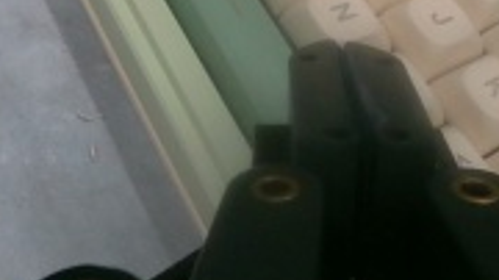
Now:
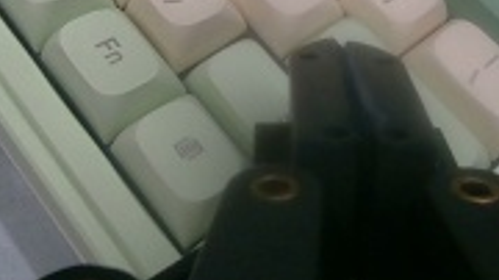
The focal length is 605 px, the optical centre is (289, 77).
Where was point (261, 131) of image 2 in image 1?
on the gripper
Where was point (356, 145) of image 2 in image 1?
on the gripper
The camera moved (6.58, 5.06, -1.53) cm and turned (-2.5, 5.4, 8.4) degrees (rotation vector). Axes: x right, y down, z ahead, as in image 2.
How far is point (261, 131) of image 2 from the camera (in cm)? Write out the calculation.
Same point in image 1: it moves with the camera, so can't triangulate
Depth by eye ≈ 8.7 cm
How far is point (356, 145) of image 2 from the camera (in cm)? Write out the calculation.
Same point in image 1: it moves with the camera, so can't triangulate
Depth by eye ≈ 7.8 cm
